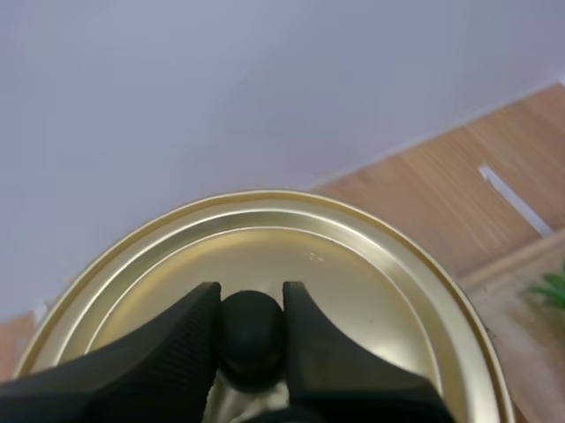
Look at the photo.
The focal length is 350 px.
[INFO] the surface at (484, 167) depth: 35.5 centimetres.
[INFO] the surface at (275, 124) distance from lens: 25.8 centimetres.
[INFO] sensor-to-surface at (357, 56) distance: 23.7 centimetres.
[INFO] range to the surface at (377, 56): 24.6 centimetres.
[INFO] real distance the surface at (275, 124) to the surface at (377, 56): 8.8 centimetres.
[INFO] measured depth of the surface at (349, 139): 31.7 centimetres.
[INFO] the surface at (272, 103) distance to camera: 23.9 centimetres.
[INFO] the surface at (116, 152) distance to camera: 21.4 centimetres.
